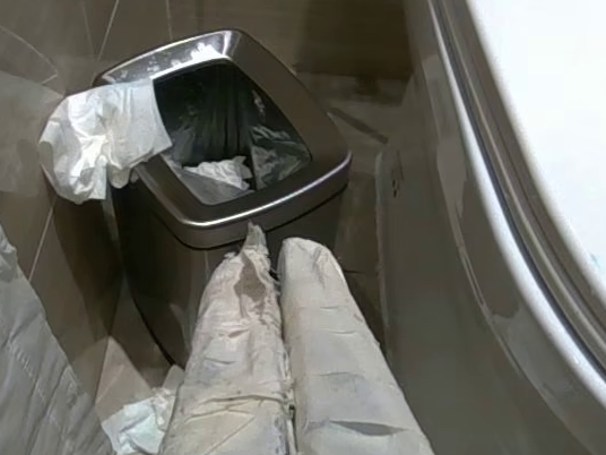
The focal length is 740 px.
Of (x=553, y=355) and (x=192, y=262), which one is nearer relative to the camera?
(x=553, y=355)

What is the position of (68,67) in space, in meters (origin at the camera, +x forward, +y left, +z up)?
(0.616, 0.201, 0.136)

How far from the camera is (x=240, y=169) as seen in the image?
0.745 metres

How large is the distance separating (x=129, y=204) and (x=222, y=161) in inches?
6.40

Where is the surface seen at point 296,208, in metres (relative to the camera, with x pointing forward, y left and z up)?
(0.590, 0.007, 0.014)

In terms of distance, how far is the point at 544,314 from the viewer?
396 millimetres

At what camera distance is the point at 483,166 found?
464 millimetres

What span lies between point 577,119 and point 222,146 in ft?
1.291

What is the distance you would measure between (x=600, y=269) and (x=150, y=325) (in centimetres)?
46.0

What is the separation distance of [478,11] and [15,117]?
315 mm

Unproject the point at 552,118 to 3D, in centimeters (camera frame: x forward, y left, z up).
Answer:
(43.9, -13.7, 6.0)

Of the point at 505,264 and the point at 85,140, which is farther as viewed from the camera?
the point at 85,140

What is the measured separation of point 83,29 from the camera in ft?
2.159

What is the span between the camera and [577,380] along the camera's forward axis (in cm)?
37.9

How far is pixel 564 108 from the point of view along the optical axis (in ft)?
1.458

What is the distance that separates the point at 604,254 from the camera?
0.382m

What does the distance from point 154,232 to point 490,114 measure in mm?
277

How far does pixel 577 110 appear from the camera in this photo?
444 millimetres

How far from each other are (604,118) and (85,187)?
0.372 m

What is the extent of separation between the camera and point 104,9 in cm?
72.8
